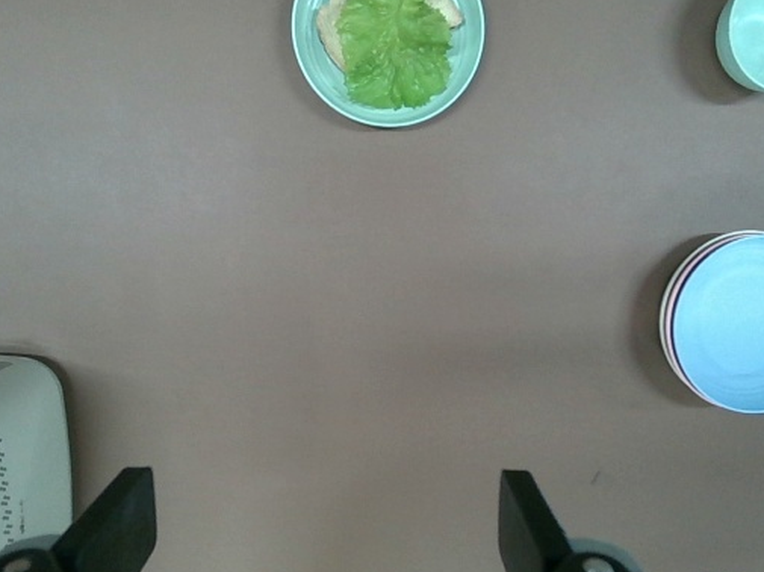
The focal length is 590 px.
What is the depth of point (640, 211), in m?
0.66
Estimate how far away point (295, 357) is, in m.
0.65
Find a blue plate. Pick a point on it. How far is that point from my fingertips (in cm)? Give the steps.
Where the fingertips would meet: pixel (326, 505), depth ≈ 16.4 cm
Blue plate: pixel (757, 326), depth ≈ 66.3 cm
Ahead = object depth − fingertip depth = 66.3 − 16.4 = 49.9 cm
Right of the fingertips ≈ 45.9 cm
Down from the fingertips ≈ -1.4 cm
Total distance = √(ahead² + right² + down²) = √(49.9² + 45.9² + (-1.4)²) = 67.8 cm
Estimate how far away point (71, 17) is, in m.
0.59
